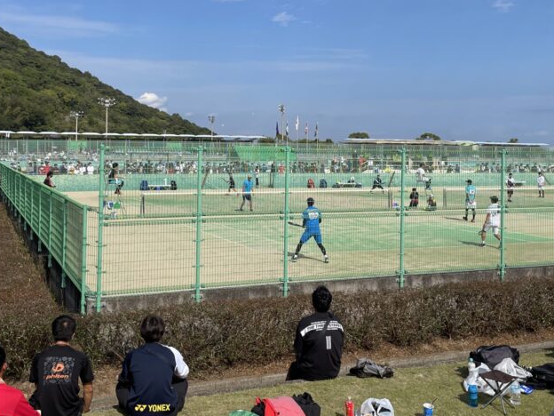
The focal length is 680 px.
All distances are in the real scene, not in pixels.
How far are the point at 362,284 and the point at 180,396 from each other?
220 inches

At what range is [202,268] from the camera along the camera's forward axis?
12070mm

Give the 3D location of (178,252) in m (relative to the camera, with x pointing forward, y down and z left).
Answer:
(12.90, 0.82, 1.86)

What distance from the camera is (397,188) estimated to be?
12422mm

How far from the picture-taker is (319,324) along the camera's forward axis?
7310 millimetres

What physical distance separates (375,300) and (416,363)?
1.22 meters

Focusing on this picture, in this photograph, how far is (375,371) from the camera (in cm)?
771

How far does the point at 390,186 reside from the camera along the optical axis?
1228 centimetres

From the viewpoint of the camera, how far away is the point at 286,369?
8.44 meters

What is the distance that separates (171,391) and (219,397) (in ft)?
2.96

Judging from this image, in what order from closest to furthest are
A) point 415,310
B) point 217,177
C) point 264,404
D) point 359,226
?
point 264,404 → point 415,310 → point 217,177 → point 359,226

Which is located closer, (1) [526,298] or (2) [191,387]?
(2) [191,387]

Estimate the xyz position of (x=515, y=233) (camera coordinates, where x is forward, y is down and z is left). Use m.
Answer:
(19.46, 0.70, -6.73)

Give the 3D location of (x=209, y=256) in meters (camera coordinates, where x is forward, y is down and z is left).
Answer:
(12.65, 0.89, 1.26)

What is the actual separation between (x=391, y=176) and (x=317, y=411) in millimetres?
6585

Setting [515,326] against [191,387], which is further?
[515,326]

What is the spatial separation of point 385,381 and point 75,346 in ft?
11.8

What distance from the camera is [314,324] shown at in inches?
288

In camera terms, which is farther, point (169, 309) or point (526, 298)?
point (526, 298)

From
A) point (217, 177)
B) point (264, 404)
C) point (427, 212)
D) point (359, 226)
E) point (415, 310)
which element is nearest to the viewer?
point (264, 404)

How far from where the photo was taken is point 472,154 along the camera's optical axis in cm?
1505

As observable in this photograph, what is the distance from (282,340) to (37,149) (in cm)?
3348

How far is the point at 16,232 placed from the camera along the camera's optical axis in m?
19.3
